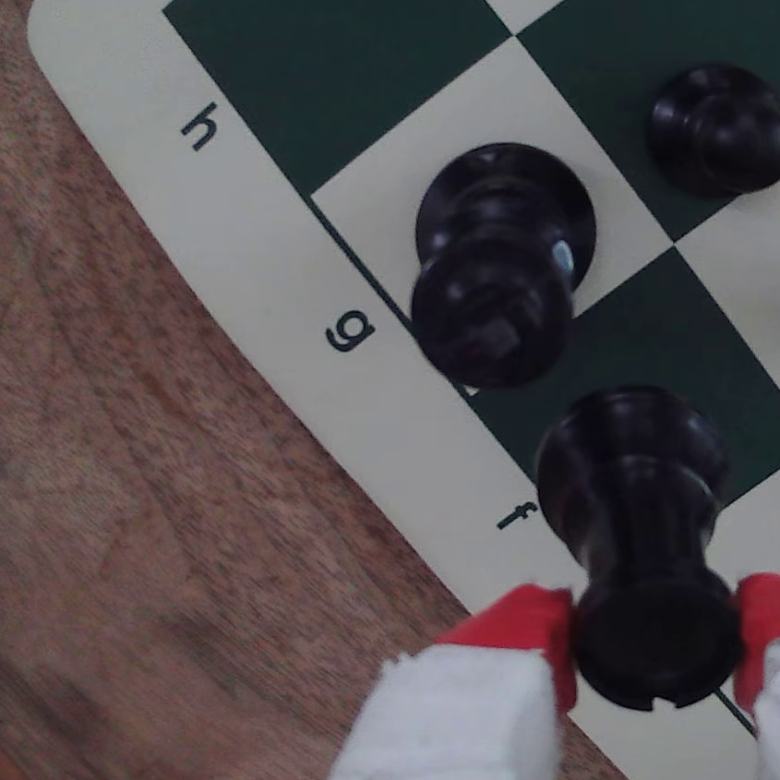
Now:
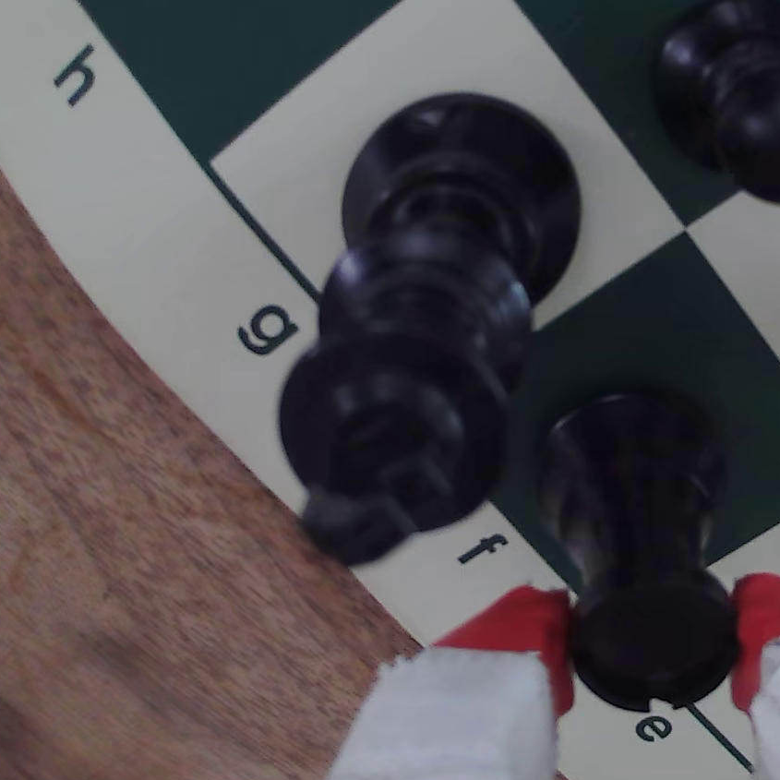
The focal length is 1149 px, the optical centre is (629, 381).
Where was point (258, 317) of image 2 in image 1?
[342, 320]
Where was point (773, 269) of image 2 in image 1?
[741, 274]
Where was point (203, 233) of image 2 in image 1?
[301, 252]
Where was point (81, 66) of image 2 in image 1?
[205, 119]
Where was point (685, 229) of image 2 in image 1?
[674, 244]
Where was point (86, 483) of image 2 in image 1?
[182, 472]
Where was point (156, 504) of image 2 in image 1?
[243, 488]
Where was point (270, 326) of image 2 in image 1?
[352, 327]
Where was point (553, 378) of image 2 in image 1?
[575, 367]
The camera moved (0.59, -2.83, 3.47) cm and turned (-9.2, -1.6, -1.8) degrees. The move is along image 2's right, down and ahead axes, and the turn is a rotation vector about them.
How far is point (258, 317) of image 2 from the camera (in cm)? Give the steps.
Match in image 1: (342, 320)
Lens distortion: too large to triangulate
Estimated depth ≈ 12.3 cm
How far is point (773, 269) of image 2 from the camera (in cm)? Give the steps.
Match in image 1: (741, 274)
Lens distortion: small
Corrected for the turn = (741, 274) rotated by (9.2, 1.6, 1.8) degrees = (784, 87)
Parallax in y = 87 − 269 = -182 px
Pixels from centre = 87 − 381 = -294 px
Depth = (focal length × move down − pixels from centre × move ahead) / parallax = (1149 × (-2.83) − (-294) × 3.47) / (-182) = (-3251.67 − (-1020.18)) / (-182) = -2231.49 / (-182) = 12.3 cm
